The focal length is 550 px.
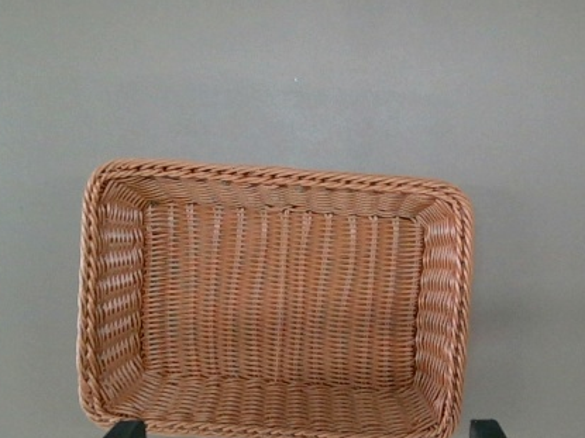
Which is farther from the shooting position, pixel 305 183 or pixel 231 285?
pixel 231 285

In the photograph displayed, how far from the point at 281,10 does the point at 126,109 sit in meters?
0.18

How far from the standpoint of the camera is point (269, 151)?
545 mm

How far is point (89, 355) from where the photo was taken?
501 mm

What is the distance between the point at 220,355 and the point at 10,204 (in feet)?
0.84

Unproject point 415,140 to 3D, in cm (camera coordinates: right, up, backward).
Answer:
(12.1, 7.8, -53.2)

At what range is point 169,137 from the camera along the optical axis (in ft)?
1.81

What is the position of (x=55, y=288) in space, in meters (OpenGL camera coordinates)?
(-0.235, -0.069, -0.568)

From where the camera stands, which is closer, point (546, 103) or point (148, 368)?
point (546, 103)

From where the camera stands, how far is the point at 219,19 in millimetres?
544

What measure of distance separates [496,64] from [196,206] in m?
0.33

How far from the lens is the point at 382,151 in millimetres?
535

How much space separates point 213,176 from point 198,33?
15.9cm

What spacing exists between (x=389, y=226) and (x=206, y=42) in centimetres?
25.4

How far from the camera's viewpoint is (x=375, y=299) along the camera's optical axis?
53.5cm

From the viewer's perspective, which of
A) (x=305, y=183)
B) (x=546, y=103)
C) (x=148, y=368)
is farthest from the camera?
(x=148, y=368)

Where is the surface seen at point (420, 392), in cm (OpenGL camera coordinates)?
(12.5, -16.9, -51.9)

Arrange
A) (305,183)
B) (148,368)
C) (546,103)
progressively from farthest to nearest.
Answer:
(148,368), (546,103), (305,183)

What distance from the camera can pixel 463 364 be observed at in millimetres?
474

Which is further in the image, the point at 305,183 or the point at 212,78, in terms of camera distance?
the point at 212,78

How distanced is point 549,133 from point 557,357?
226 mm

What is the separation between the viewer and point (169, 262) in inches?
21.66

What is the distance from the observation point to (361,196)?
0.49 m
